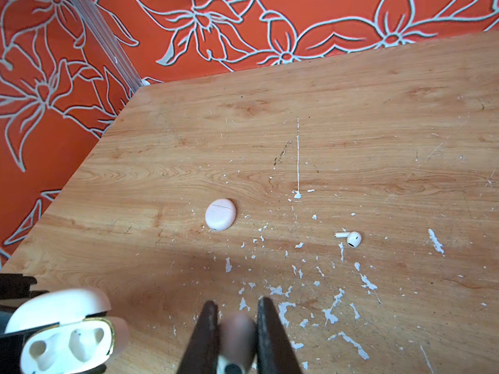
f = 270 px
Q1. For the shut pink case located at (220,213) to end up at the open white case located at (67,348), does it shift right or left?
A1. left

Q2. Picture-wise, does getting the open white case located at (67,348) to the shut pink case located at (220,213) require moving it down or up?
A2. up

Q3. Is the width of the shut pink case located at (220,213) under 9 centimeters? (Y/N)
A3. Y

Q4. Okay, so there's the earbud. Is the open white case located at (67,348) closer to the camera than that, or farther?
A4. farther

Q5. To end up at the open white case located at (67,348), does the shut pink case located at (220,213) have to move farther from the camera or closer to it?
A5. closer

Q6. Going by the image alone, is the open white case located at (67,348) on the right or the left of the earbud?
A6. left

